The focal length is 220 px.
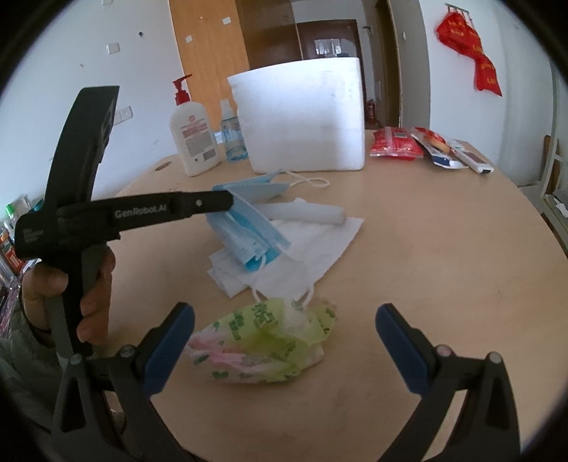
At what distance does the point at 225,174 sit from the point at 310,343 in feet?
1.073

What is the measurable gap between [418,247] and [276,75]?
0.821 feet

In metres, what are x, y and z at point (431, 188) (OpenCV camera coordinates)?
(0.190, -0.069, 0.229)

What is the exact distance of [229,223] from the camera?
0.183 meters

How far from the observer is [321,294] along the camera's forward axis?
15.3 cm

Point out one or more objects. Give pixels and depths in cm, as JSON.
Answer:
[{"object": "white rolled cloth", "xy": [309, 211], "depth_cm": 21.0}, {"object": "green tissue pack", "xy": [263, 348], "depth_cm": 10.7}, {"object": "white foam box", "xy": [302, 117], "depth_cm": 24.7}, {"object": "white mask", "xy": [280, 281], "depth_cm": 16.0}, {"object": "blue masks", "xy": [249, 231], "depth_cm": 18.3}]

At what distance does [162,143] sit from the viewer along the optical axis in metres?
1.277

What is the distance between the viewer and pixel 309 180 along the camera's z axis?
0.933ft

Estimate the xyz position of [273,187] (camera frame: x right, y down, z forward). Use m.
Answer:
(-0.013, -0.062, 0.244)

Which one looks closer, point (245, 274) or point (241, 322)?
point (241, 322)

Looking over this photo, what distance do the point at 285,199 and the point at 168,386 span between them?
22.6cm

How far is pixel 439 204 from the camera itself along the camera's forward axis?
204mm

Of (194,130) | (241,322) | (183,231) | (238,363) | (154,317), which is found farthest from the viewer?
(194,130)

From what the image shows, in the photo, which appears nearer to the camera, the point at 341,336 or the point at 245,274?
the point at 341,336

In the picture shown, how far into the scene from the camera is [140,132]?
3.478 ft

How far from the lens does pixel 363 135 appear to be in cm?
24.9

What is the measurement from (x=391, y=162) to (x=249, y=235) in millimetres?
255

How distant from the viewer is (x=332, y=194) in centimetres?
24.8
